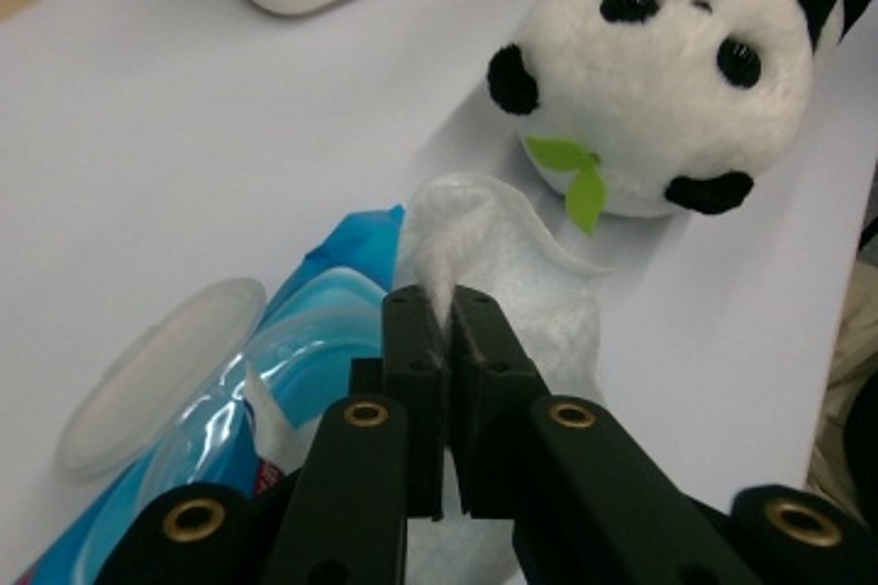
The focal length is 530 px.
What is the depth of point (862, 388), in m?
0.374
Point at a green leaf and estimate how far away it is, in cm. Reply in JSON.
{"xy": [586, 191], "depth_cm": 25.4}
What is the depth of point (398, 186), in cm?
29.5
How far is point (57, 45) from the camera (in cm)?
32.6
